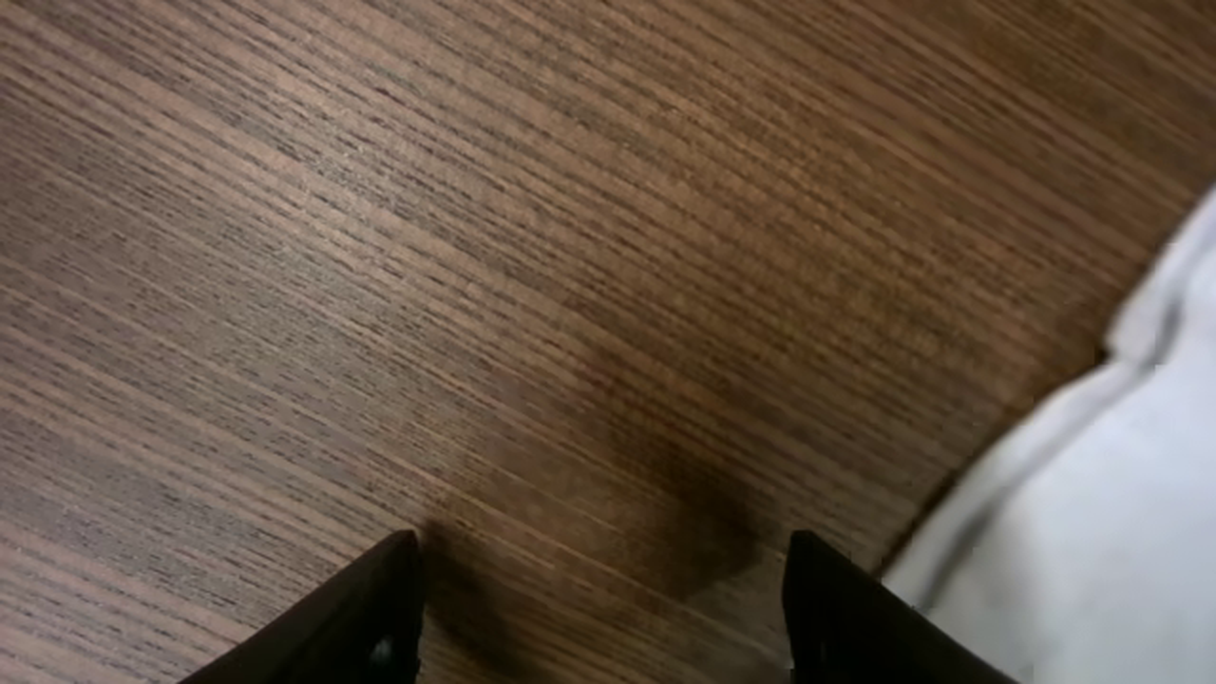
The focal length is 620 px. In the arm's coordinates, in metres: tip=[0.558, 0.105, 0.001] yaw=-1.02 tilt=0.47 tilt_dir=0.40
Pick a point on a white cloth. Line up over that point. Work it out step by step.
White cloth: pixel (1057, 563)
Spot straight below the gripper: (600, 546)
Error right in the image ≈ 0.080 m
Error up in the image ≈ -0.005 m
Image right, in the arm's axes = (cos(yaw), sin(yaw)) = (cos(-1.02), sin(-1.02)) = (0.523, -0.852)
Image up, in the arm's axes = (-sin(yaw), cos(yaw)) = (0.852, 0.523)
Move = error right × image right + error up × image up = 0.080 × (0.523, -0.852) + (-0.005) × (0.852, 0.523) = (0.038, -0.071) m
New position = tip + move = (0.558, 0.105) + (0.038, -0.071) = (0.596, 0.034) m
Length of the move = √(0.038² + (-0.071)²) = 0.081 m
Lined up to begin with (within 0.02 m)? 0.081 ≥ 0.02, so no
